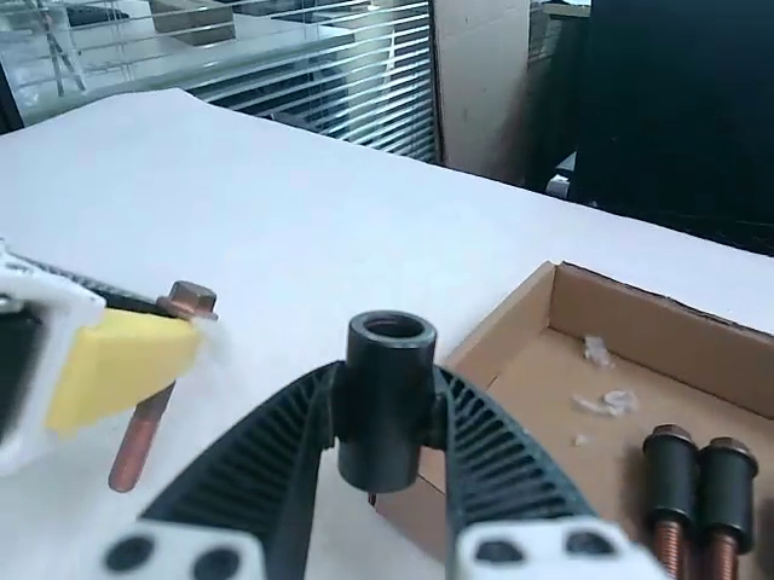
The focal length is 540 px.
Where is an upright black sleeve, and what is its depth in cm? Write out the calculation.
Pixel: (388, 351)
Endpoints: (379, 492), (396, 311)
Span in the image = sqrt((396 - 379)^2 + (492 - 311)^2) = 182 px
True span: about 4.4 cm
Depth = focal length * true span / span in the image = 540 * 4.4 / 182 = 13.1 cm
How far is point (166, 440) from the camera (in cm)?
26.3
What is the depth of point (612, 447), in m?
0.262
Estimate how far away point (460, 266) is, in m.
0.393
